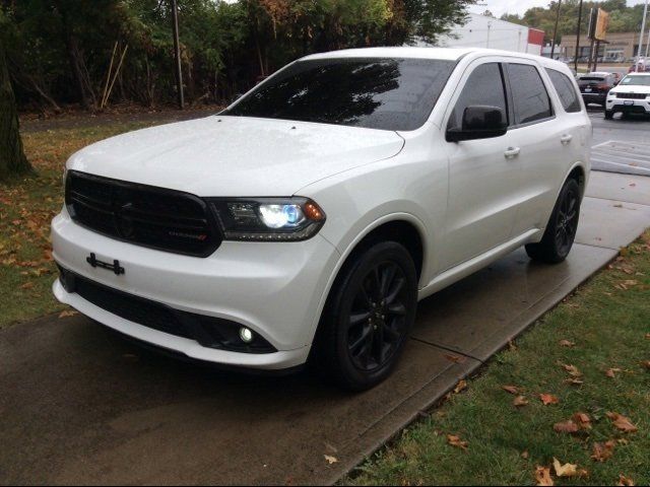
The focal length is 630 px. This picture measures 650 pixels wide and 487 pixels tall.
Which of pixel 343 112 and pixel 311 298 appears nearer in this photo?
pixel 311 298

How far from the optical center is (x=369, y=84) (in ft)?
13.4

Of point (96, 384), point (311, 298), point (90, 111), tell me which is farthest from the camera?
point (90, 111)

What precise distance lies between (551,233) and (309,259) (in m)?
3.31

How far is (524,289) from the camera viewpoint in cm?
501

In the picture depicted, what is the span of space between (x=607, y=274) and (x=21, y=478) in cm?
475

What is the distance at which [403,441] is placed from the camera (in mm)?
2912

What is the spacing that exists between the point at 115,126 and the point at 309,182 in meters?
12.2

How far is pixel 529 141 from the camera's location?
461 cm

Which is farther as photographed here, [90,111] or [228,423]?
[90,111]

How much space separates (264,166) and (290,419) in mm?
1234

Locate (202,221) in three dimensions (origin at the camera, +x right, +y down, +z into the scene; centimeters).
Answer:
(-54, -10, 279)

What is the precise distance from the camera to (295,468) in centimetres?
271

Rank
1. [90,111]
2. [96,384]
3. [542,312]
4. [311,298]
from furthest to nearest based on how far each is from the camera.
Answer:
[90,111] → [542,312] → [96,384] → [311,298]

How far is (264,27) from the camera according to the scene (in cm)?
2119

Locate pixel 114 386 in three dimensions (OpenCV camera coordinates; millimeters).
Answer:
(-1115, 755, 3326)

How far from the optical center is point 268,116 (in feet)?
13.7

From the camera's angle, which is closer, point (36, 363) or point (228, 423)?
point (228, 423)

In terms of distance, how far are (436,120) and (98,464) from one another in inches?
99.8

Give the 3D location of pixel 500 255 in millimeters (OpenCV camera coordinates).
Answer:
(1264, 84, 4535)

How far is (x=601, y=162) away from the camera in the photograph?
12141 millimetres

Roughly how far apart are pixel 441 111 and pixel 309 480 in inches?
87.6

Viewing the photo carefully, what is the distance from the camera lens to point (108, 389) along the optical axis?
3.29 meters
